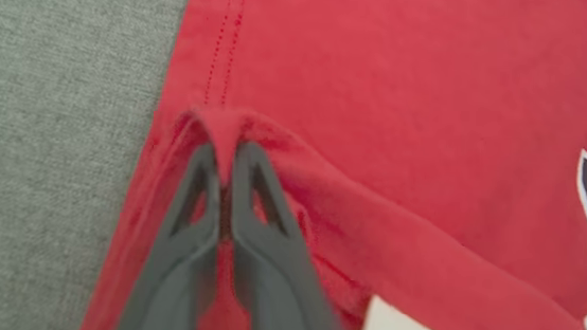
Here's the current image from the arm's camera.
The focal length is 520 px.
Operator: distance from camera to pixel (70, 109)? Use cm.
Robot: 12.6 centimeters
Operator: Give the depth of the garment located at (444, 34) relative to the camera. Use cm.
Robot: 18.8 centimeters
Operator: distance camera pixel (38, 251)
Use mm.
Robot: 114 millimeters
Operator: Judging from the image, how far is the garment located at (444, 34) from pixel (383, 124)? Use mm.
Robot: 50 millimeters
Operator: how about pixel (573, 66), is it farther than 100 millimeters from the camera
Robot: yep
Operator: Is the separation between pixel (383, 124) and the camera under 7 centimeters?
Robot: nope
